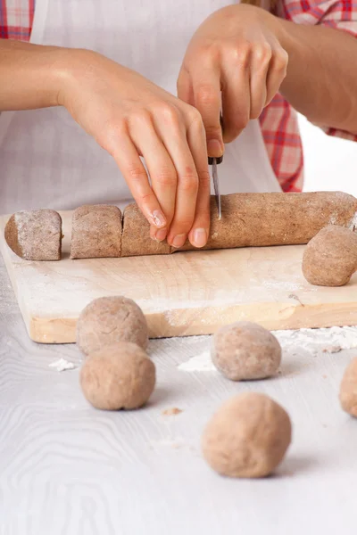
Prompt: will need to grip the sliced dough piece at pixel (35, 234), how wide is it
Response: 43 millimeters

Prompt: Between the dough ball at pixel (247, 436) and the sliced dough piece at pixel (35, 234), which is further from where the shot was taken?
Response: The sliced dough piece

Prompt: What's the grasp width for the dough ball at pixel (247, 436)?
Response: 48 millimeters

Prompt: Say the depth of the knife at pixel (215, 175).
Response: 910 millimeters

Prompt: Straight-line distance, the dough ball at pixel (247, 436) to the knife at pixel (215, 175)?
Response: 353 millimeters

